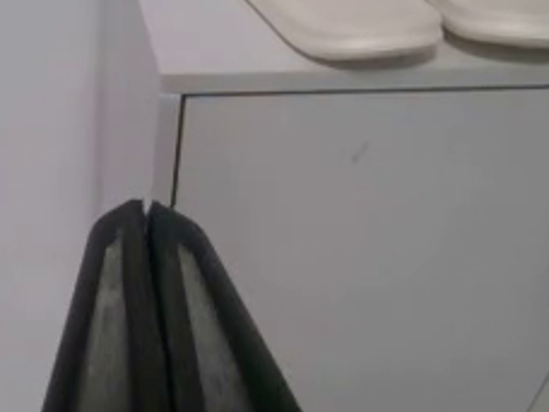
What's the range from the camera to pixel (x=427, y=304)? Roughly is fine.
41 cm
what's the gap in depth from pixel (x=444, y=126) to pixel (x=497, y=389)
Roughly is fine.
12 cm
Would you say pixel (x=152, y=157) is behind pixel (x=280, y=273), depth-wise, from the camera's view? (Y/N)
N
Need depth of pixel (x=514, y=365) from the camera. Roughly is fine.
46 cm
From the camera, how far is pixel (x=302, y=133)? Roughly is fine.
33 cm
